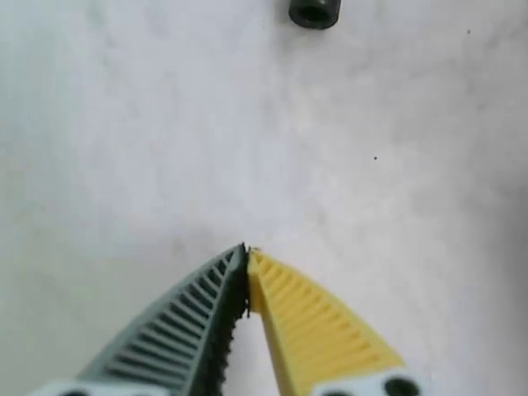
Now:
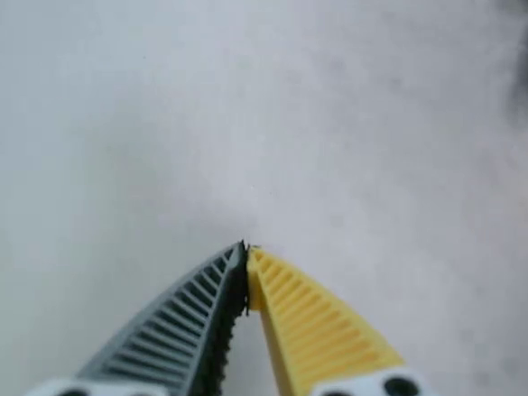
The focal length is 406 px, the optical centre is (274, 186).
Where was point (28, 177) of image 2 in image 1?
out of view
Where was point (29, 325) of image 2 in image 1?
out of view
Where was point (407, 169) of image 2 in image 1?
[191, 132]
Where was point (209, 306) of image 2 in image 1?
on the gripper
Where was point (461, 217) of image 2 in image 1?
[245, 174]
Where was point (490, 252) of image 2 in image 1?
[273, 202]
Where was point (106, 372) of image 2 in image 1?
on the gripper
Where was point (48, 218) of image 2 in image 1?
out of view
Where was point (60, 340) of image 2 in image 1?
out of view
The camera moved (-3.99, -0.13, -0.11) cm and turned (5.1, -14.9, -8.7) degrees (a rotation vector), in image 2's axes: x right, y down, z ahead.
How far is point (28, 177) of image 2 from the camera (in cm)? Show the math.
In image 1: out of view, so can't triangulate
Depth ≈ 21.3 cm
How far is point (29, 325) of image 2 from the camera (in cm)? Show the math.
In image 1: out of view, so can't triangulate
Depth ≈ 18.7 cm
